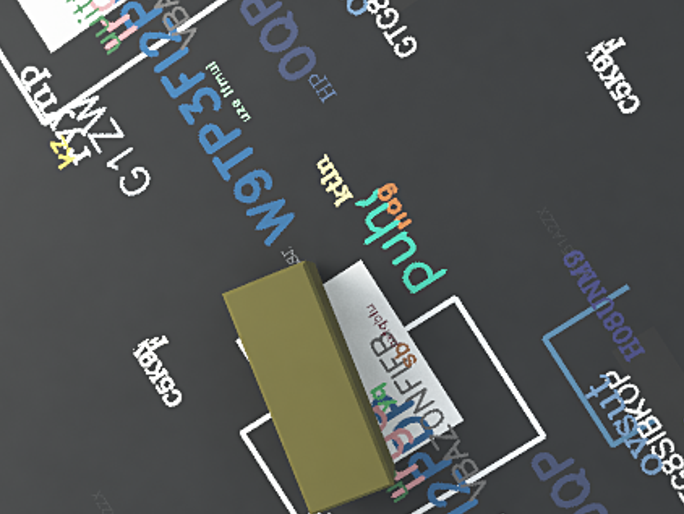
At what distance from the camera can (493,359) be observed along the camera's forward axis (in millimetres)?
260

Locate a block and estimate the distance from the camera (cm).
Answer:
(312,386), 23.5 cm

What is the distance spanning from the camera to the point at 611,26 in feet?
0.86

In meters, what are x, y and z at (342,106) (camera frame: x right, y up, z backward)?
(0.000, 0.061, -0.269)

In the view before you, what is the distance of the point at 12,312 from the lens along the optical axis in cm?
27.7

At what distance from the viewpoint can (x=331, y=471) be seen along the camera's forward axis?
9.17 inches

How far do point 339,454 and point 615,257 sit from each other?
0.442ft

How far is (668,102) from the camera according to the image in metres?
0.26

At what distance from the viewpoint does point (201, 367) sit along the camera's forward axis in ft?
0.88

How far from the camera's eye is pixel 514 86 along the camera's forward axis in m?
0.26

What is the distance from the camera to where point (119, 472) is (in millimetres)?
271

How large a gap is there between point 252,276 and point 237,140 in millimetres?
56

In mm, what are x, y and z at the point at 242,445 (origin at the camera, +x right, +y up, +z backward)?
(-42, -79, -267)
